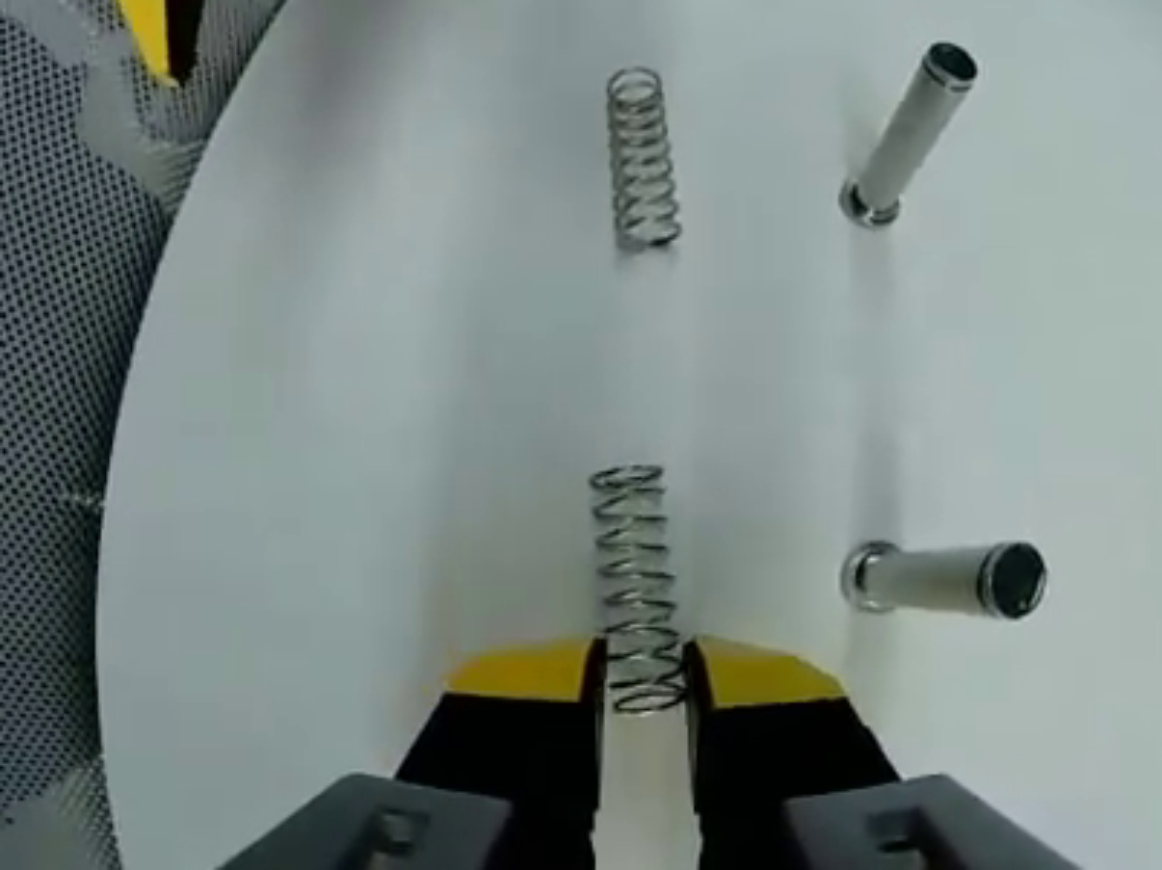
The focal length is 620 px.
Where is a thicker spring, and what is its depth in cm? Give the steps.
Position in the image: (631, 495)
Endpoints: (604, 593), (673, 585)
Size in the image = sqrt((673 - 604)^2 + (593 - 585)^2) = 69 px
Actual size: about 1.5 cm
Distance = focal length * actual size / size in the image = 620 * 1.5 / 69 = 13.5 cm
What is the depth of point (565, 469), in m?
0.134
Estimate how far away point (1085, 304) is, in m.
0.151
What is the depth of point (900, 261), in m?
0.153
